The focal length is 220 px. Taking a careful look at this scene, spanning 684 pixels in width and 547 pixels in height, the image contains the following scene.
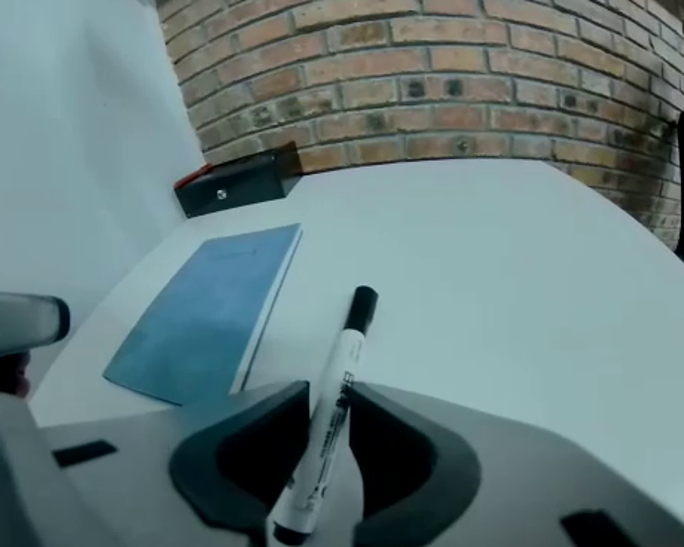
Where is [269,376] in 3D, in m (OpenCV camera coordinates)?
(-0.046, 0.067, 0.133)

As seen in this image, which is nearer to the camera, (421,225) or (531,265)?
(531,265)

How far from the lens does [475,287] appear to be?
0.16 metres

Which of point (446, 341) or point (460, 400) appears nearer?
point (460, 400)

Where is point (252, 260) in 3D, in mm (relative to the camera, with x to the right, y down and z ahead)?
(-91, -13, 218)

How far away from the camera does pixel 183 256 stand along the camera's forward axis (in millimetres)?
292

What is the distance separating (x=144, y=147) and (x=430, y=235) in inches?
21.22

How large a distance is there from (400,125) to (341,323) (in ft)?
1.43

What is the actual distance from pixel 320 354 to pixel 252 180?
347 millimetres

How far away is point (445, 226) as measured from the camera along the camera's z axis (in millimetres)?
229

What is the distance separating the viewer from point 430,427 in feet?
0.20

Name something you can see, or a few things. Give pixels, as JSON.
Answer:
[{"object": "white marker", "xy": [338, 402]}]

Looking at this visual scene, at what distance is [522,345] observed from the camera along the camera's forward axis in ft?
0.39

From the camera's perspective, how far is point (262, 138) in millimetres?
445

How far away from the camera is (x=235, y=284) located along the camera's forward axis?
19.2 cm

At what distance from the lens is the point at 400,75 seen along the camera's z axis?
344 mm

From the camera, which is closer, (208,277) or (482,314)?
(482,314)

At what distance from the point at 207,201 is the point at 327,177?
25.0cm
